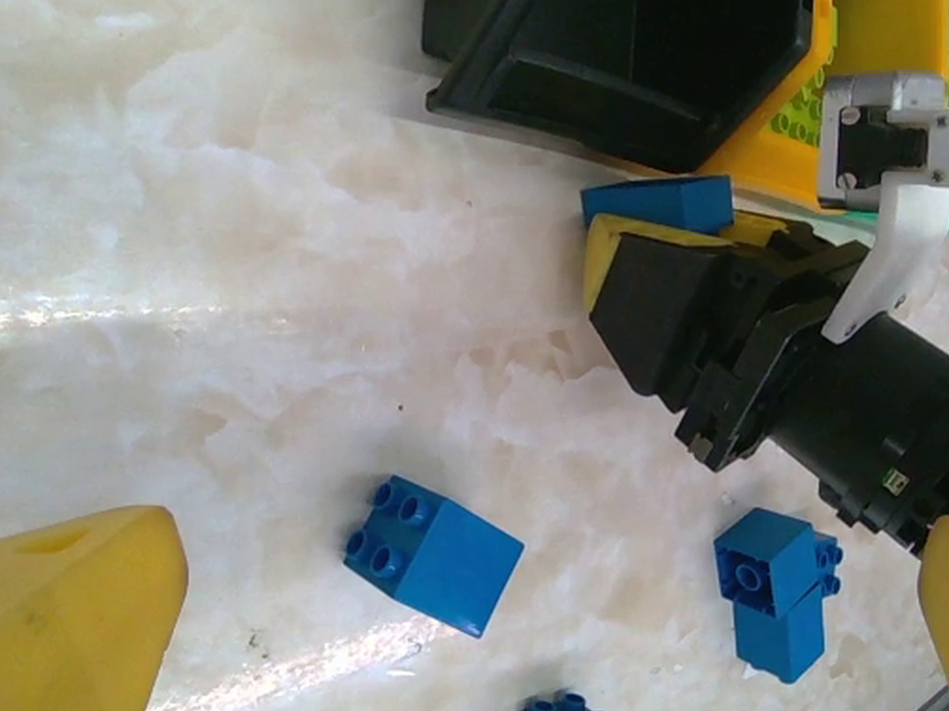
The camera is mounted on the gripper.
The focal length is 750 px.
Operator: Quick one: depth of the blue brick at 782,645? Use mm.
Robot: 354 millimeters
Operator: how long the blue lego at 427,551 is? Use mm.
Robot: 48 millimeters
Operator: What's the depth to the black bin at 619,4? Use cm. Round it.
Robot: 31 centimeters
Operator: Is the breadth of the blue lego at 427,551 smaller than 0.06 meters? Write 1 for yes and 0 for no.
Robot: 1
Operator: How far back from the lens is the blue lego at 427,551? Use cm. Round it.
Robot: 22 centimeters
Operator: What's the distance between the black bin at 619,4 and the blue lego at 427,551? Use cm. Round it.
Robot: 22 centimeters
